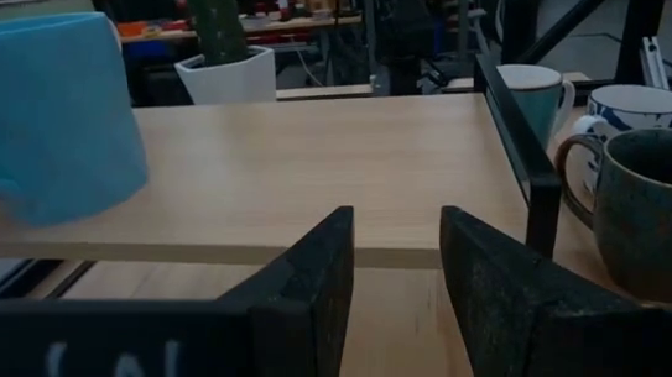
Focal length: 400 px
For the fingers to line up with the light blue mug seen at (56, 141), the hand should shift 15.9 centimetres left.
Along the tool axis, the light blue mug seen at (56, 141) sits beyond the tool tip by 8.3 centimetres.
